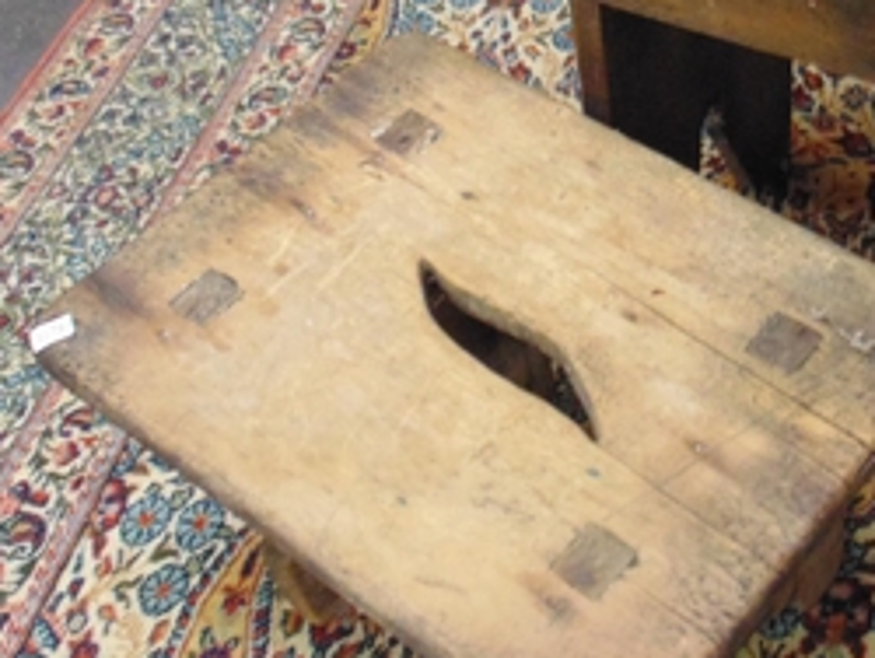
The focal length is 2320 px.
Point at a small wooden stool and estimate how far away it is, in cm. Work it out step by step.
Position in the image: (453, 362)
Edges: (145, 236), (838, 537)
Size in pixels = √((838 − 145)² + (537 − 236)²) = 756 px
Actual size ≈ 29.4 cm
Distance from the camera = focal length × actual size ÷ size in pixels = 2320 × 29.4 ÷ 756 = 90.2 cm
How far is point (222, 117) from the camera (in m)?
1.326
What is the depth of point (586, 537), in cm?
85.4
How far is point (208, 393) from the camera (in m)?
0.900
